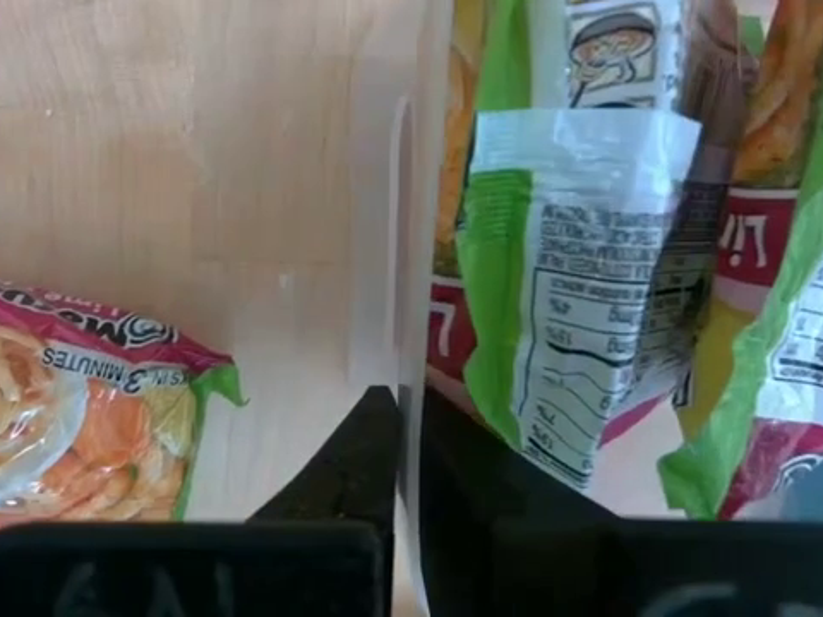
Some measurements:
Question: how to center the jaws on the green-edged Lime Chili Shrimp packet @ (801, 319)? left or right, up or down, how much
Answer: Translate 7.0 cm right and 2.1 cm up.

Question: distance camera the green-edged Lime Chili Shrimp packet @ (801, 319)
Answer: 9.5 cm.

